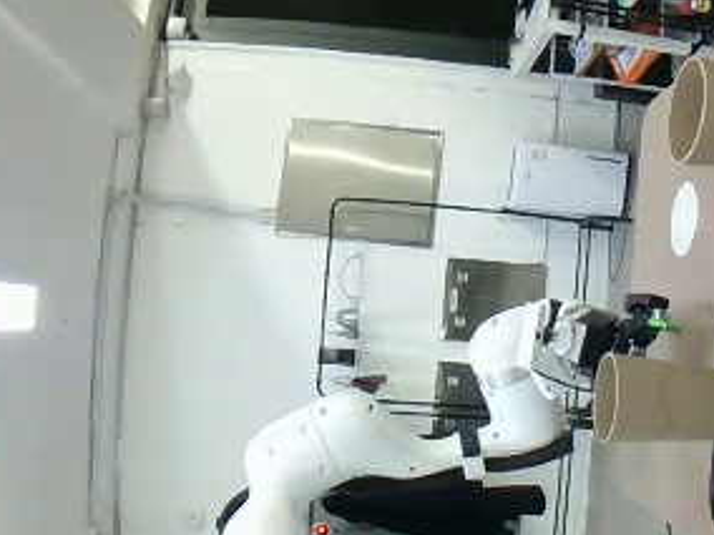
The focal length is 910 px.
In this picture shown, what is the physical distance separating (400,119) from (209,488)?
2.226 meters

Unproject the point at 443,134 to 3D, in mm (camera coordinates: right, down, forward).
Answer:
(447, -716, 4777)

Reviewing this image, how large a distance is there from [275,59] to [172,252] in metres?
1.184

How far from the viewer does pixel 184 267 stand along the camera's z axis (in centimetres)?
484.5

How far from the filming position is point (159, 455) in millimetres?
4794

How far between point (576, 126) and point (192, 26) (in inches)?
88.39

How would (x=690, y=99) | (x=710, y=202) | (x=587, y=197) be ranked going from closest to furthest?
(x=690, y=99) → (x=710, y=202) → (x=587, y=197)

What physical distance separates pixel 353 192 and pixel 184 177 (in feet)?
3.071

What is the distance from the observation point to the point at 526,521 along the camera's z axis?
4.575 metres

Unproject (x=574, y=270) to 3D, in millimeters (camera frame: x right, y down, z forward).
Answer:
(1141, 4, 4656)

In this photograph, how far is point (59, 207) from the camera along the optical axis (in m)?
3.928

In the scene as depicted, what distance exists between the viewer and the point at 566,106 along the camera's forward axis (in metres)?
4.750

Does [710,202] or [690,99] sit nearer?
[690,99]

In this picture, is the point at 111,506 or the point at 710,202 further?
the point at 111,506

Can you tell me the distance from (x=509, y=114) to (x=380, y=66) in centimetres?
74.1

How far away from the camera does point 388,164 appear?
4.773m

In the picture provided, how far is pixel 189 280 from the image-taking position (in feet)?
15.867

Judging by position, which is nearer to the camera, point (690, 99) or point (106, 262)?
point (690, 99)

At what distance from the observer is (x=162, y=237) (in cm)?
487.0

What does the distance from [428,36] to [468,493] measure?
2.478m

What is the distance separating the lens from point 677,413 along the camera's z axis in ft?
2.549

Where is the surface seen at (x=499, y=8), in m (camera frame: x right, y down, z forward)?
(0.749, -1.469, 4.893)

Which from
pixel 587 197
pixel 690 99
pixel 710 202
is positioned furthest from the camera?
pixel 587 197
